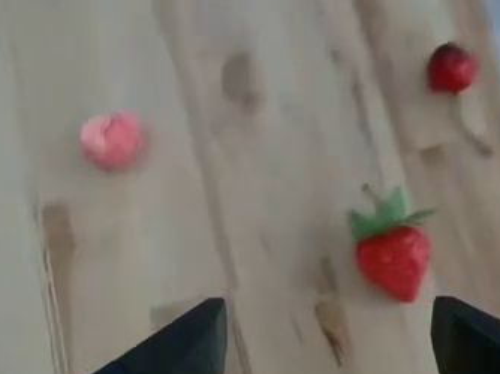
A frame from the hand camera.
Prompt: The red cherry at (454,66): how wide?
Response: 0.9 in

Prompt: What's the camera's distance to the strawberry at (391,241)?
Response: 8.1 in

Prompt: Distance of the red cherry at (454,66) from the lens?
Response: 8.7 in

